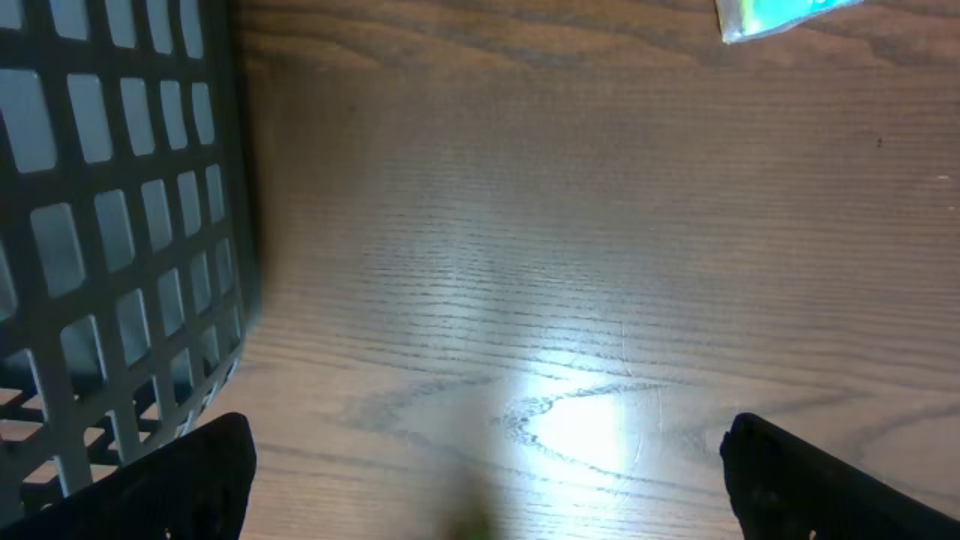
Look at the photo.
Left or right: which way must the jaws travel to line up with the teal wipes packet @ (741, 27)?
right
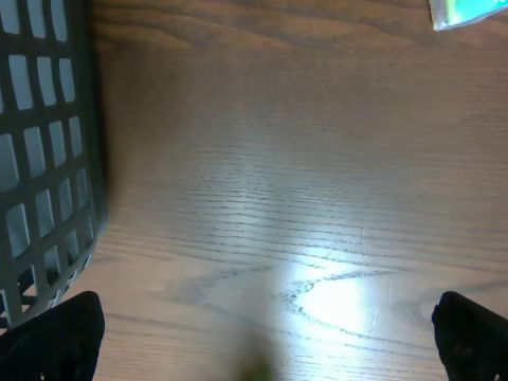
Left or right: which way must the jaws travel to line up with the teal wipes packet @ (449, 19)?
right
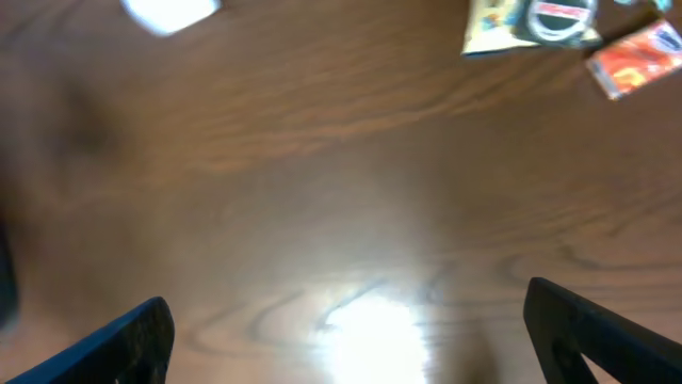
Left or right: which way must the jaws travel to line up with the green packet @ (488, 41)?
right
